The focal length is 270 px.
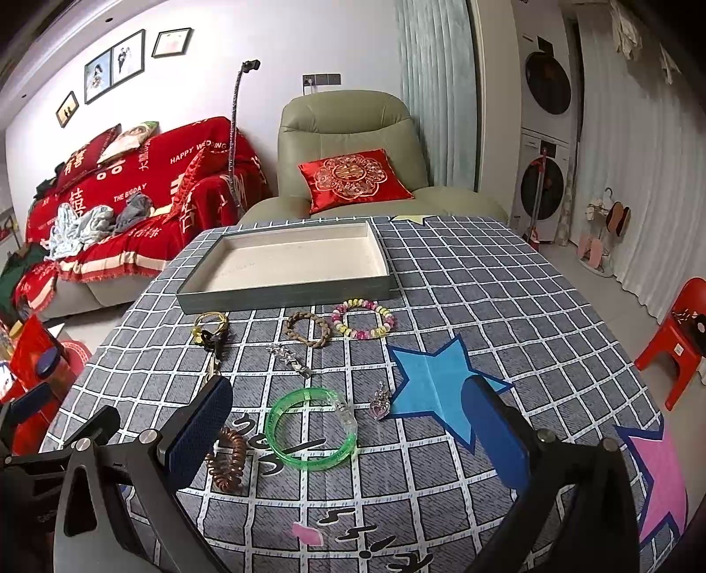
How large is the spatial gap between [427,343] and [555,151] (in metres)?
2.09

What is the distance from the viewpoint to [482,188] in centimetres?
117.4

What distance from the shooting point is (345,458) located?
185 millimetres

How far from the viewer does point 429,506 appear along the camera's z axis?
0.14 m

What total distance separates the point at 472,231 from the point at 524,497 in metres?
0.58

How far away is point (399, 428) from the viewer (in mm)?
203

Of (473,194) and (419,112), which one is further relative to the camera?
(419,112)

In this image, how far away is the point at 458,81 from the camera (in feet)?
2.87

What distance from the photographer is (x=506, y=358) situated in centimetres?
25.1

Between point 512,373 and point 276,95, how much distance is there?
1.98 m

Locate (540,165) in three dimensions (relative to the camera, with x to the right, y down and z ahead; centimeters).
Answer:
(117.1, -81.7, 116.8)

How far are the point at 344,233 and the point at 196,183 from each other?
0.93 m

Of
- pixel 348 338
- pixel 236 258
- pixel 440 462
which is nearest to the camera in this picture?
pixel 440 462

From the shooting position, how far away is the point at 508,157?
1083 mm

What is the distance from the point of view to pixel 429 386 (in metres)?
0.23

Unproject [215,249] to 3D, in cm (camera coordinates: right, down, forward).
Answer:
(-24.3, -9.6, 45.8)

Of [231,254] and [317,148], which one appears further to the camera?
[317,148]

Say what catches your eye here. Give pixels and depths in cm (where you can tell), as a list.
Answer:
- heart pendant (381, 408): 21.8 cm
- green bangle (311, 429)
- green armchair (353, 145): 122.3 cm
- red stool (679, 334)
- brown bead bracelet (307, 329)
- silver chain (289, 359)
